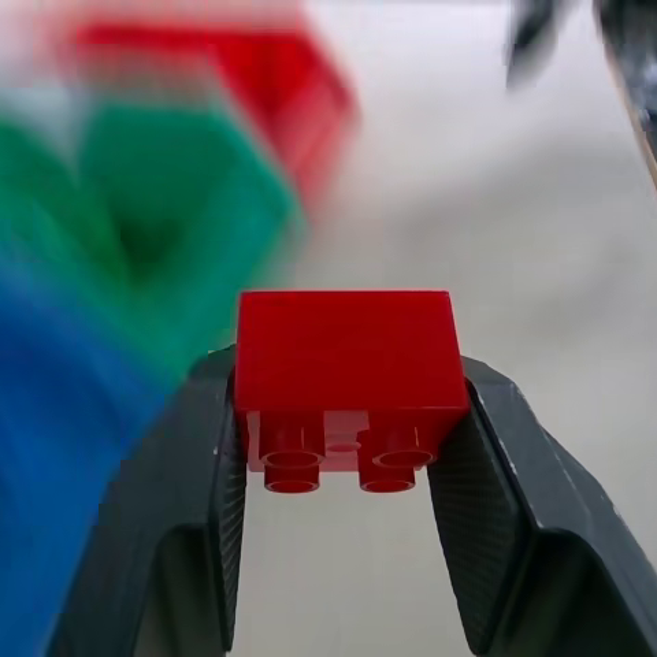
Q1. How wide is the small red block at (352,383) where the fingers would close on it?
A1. approximately 32 millimeters

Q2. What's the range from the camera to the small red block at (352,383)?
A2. approximately 77 millimeters

